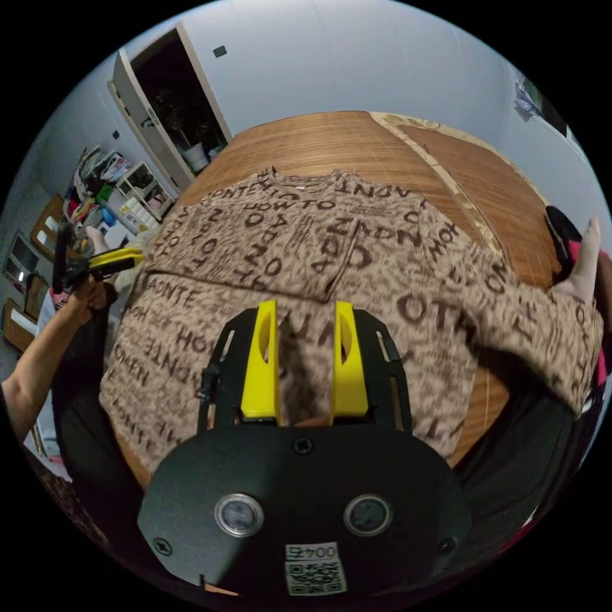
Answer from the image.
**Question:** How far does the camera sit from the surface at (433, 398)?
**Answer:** 15.2 cm

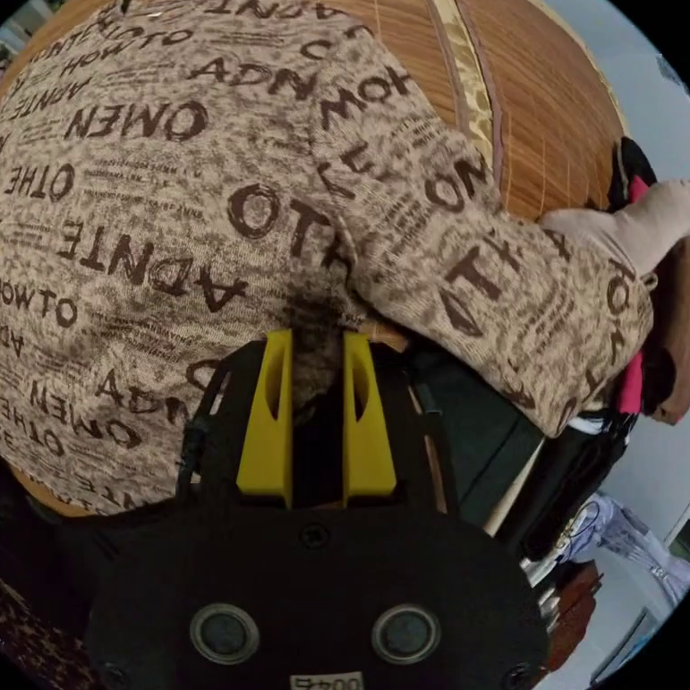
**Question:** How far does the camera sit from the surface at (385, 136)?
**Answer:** 15.3 cm

